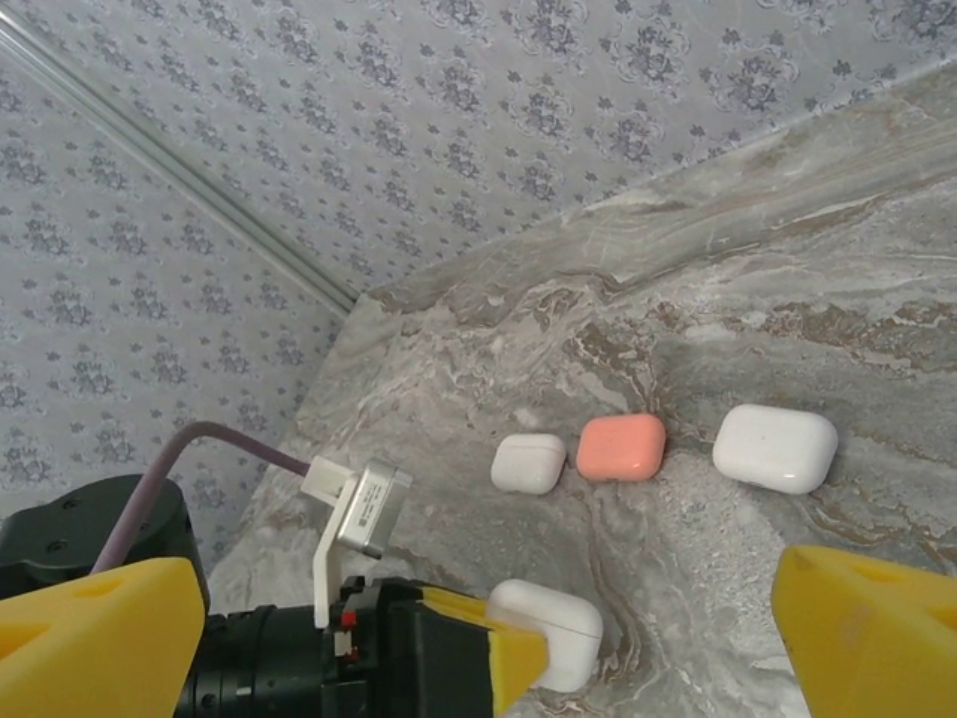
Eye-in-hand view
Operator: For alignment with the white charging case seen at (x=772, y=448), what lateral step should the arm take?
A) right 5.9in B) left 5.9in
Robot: A)
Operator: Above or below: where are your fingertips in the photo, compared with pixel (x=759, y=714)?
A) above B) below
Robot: A)
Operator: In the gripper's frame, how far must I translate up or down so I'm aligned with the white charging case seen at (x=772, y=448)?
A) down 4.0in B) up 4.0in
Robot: A)
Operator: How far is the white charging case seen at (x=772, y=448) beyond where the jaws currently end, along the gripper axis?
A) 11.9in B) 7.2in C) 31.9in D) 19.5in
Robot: B)
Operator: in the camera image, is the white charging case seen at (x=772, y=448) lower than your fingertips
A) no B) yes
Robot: A)
